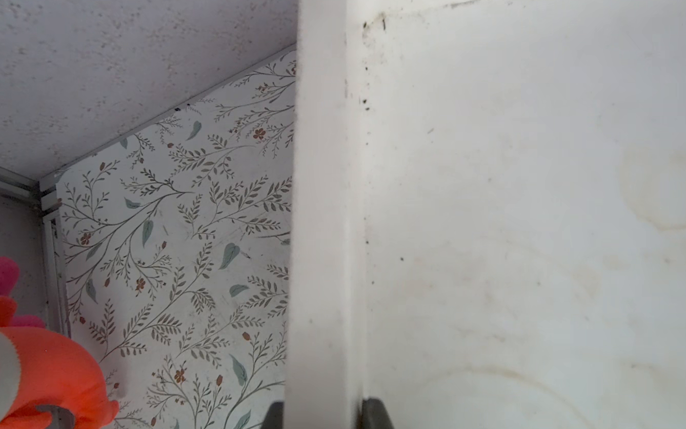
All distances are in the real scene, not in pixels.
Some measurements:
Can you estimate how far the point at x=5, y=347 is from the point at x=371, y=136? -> 34.1 centimeters
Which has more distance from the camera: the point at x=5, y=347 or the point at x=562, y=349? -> the point at x=5, y=347
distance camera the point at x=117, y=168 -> 46.4 centimeters
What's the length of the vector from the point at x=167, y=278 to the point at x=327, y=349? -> 38.6 centimeters
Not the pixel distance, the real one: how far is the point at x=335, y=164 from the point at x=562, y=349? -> 8.3 centimeters
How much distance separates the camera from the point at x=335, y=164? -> 9.0 centimeters
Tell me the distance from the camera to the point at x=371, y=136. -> 12.5 centimeters
